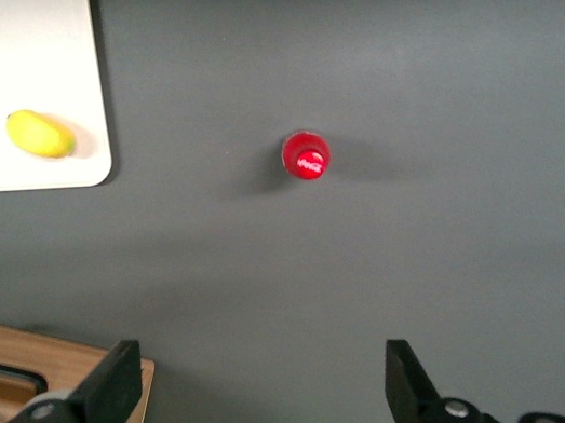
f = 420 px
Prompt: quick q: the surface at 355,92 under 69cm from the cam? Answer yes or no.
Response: Yes.

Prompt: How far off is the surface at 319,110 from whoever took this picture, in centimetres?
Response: 54.4cm.

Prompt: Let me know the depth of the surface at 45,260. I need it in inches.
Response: 23.3in.

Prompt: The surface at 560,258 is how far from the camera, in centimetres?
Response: 59.6cm.

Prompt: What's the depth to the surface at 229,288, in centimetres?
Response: 60.3cm.

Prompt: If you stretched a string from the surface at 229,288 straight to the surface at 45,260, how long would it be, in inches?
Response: 10.4in.

